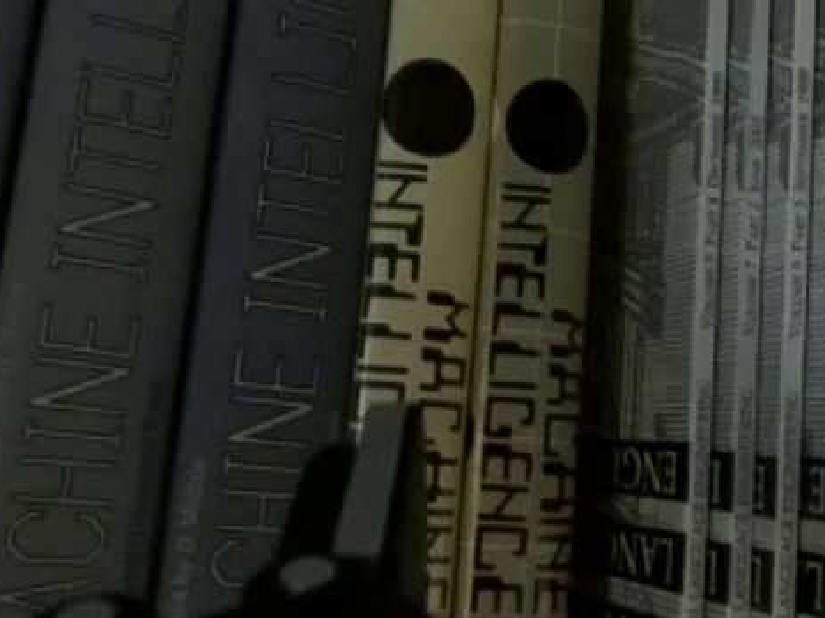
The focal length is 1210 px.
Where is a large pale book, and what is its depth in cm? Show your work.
Pixel: (519, 489)
Edges: (486, 194), (590, 201)
Apparent size = sqrt((590 - 486)^2 + (201 - 194)^2) = 104 px
Real size ≈ 2.6 cm
Distance = focal length * real size / apparent size = 1210 * 2.6 / 104 = 30.2 cm
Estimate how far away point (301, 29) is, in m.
0.275
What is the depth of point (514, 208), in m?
0.294
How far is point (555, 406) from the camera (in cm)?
29.2
